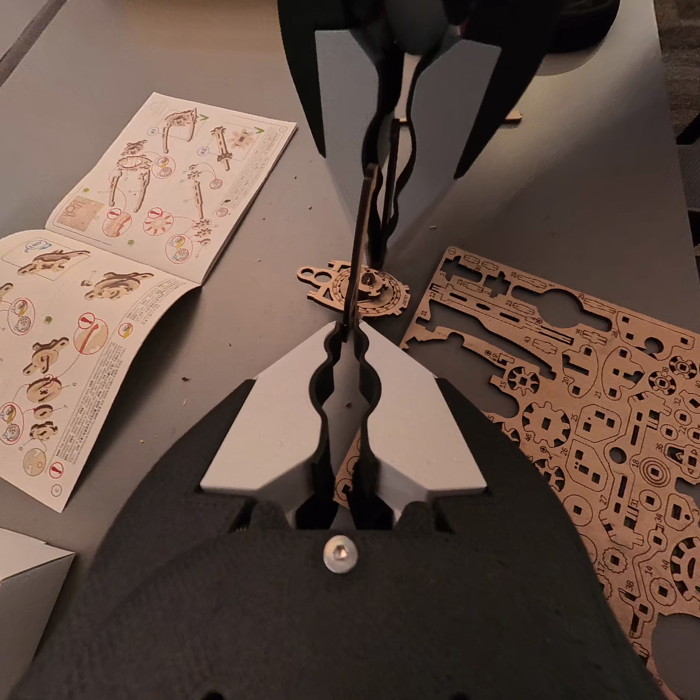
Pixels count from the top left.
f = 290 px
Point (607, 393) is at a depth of 0.155 m.
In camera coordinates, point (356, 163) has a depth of 0.132 m.
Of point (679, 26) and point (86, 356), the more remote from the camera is point (679, 26).
